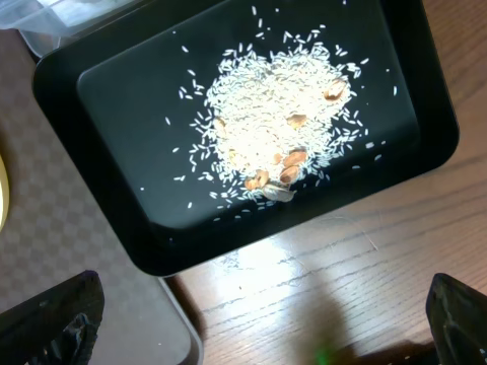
What planar nudge makes the fingers point straight at the black tray at pixel (x=109, y=80)? Shift it 12.4 cm left and 3.5 cm up.
Suppose you drive the end effector forward by 10 cm. Would you still come up short of the black tray at pixel (x=109, y=80)? Yes
